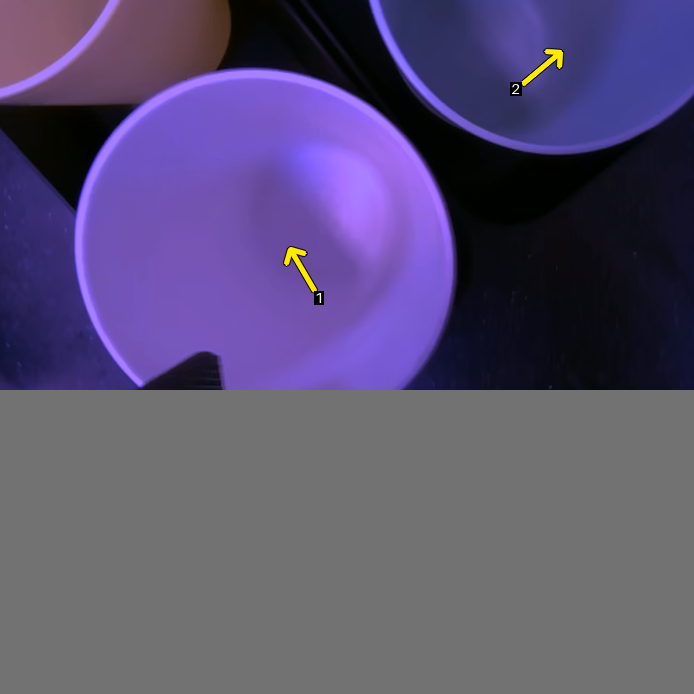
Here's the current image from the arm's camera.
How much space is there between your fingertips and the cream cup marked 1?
8cm.
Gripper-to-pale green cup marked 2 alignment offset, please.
Right: 6cm; up: 5cm.
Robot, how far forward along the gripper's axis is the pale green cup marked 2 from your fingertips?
10cm.
